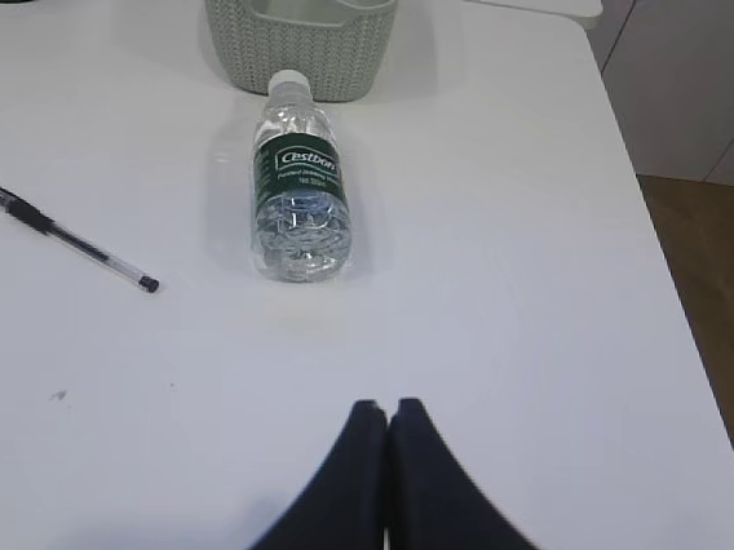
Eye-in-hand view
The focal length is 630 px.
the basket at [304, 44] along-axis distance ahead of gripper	16 in
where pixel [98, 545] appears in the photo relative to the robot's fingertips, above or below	below
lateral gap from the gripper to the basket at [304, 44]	left 2 in
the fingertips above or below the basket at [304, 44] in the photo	below
